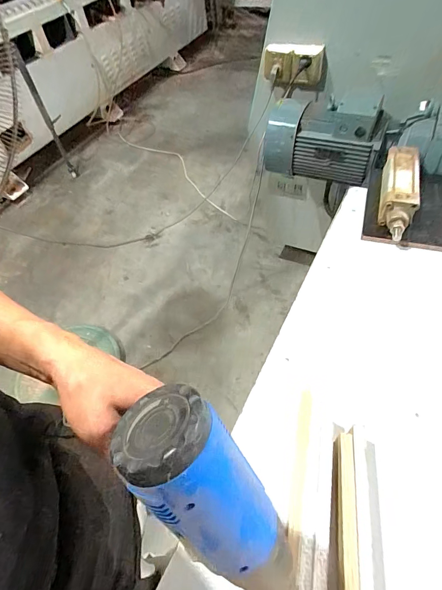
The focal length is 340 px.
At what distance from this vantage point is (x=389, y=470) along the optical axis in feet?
1.55

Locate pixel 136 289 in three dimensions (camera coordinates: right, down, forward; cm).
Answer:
(-46.1, -2.8, 185.8)

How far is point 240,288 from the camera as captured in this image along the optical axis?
1.77 meters

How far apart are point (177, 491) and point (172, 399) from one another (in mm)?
58

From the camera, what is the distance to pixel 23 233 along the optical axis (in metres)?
2.25

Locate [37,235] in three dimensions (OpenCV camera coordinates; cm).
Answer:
(-120.5, -39.2, 222.7)

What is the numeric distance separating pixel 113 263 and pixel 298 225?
1086 mm

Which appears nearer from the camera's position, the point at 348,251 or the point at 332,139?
the point at 348,251

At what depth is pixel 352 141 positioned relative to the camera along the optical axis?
0.88m

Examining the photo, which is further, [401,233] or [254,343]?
[254,343]

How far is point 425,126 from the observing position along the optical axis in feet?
2.65

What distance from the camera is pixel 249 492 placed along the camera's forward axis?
24.5cm

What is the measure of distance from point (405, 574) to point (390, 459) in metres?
0.13

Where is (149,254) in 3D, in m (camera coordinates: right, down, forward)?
(-0.430, -0.245, 2.052)

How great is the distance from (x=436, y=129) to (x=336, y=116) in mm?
236

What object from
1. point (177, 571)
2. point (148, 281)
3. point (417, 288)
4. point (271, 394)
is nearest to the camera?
point (177, 571)

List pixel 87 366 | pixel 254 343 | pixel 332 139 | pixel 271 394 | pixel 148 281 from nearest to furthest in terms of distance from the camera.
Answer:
pixel 87 366
pixel 271 394
pixel 332 139
pixel 254 343
pixel 148 281

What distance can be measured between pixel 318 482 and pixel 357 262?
44.4cm

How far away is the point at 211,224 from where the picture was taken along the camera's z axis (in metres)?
2.10

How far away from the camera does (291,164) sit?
3.394 ft

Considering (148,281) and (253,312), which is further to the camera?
(148,281)

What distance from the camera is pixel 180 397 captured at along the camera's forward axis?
24.1cm

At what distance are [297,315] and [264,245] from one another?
135.5 centimetres
